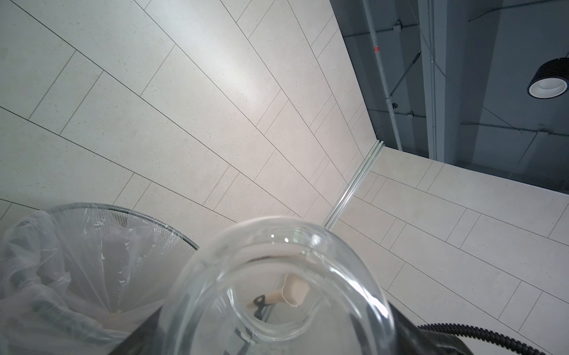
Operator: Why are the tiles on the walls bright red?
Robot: They aren't red; they're pale grey or off-white.
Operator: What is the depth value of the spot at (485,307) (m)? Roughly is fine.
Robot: I'd say 0.56 meters.
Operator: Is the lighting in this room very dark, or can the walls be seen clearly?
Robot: The walls can be seen clearly.
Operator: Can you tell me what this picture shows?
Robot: It's a tilted view up at a corner of pale tiled walls and a dark ceiling with pipes and a hanging lamp, with a clear rounded object in front and a bin lined with a clear plastic bag at the left.
